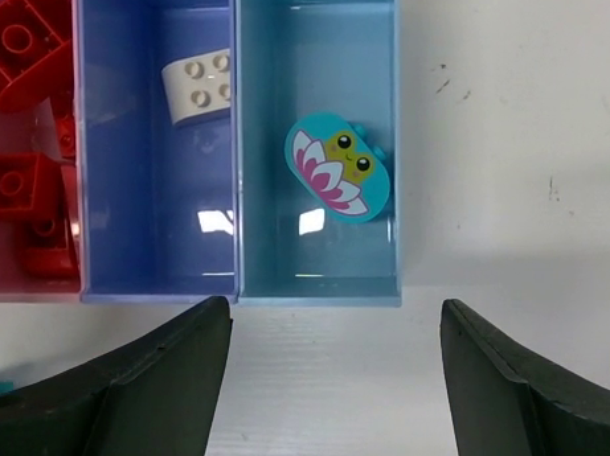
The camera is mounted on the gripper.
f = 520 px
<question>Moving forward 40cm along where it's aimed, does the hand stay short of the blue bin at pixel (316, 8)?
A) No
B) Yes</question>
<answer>A</answer>
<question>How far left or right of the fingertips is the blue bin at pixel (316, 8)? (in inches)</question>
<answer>left: 0.6in</answer>
